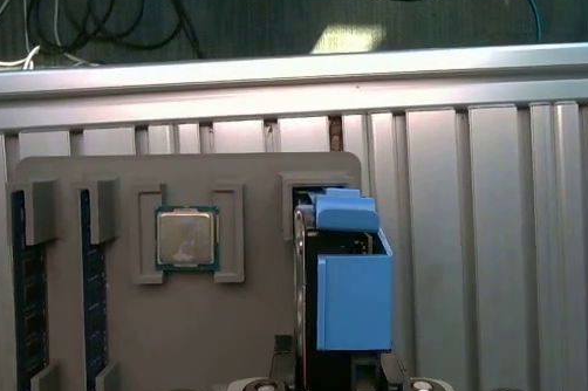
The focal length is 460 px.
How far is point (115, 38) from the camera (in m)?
1.116
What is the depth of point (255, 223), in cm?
27.9
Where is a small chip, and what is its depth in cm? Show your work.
Position in the image: (185, 232)
Opposite edges: (186, 208), (186, 267)
Apparent span = 267 - 208 = 59 px
True span: about 3.4 cm
Depth = focal length * true span / apparent span = 460 * 3.4 / 59 = 26.5 cm
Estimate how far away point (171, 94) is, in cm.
28.6
